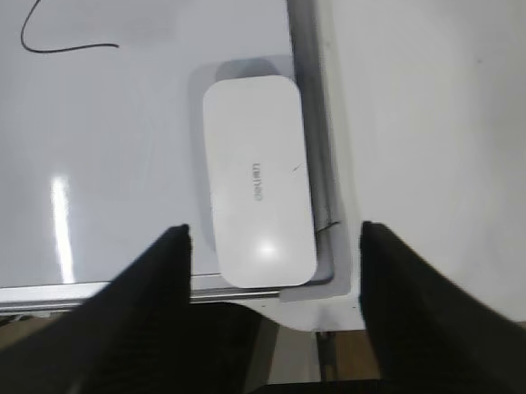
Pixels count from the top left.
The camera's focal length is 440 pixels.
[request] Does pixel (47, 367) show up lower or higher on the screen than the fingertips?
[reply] In the photo, pixel (47, 367) appears lower than the fingertips.
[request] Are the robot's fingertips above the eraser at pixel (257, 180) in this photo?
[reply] No.
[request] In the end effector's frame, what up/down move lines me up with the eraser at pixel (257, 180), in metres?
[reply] Shift 0.051 metres down.
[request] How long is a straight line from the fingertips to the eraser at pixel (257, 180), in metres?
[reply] I estimate 0.152 metres.
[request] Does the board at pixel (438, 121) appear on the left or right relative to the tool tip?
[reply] It's right for the board at pixel (438, 121).
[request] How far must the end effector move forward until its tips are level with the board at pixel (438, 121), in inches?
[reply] Approximately 7.2 inches.
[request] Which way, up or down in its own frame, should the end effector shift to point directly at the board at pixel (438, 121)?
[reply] Shift down.
